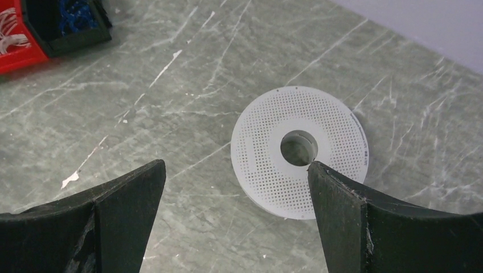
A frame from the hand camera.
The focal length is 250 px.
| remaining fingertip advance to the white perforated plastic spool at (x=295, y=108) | 19.4 centimeters |
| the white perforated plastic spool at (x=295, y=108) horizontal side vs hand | right |
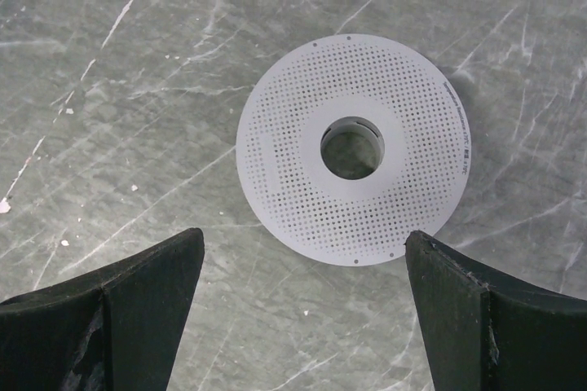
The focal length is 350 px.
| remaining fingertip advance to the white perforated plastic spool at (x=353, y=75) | 19.3 centimeters |
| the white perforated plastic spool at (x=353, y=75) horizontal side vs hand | right |
